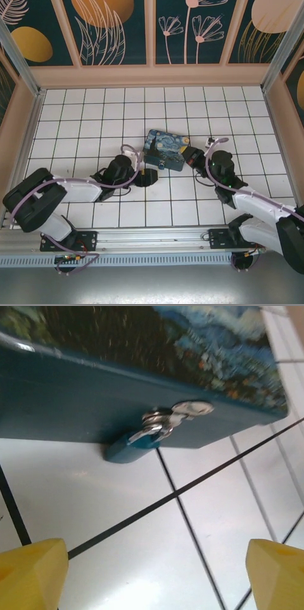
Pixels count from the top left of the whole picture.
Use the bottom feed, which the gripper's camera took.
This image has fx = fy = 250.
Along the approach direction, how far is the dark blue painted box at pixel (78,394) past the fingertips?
About 0.8 inches.

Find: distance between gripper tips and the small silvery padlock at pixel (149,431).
About 2.3 inches.

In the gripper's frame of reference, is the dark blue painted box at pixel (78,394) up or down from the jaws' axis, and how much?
Up: 2.1 inches.

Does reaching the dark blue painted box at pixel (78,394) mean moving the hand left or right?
Left.

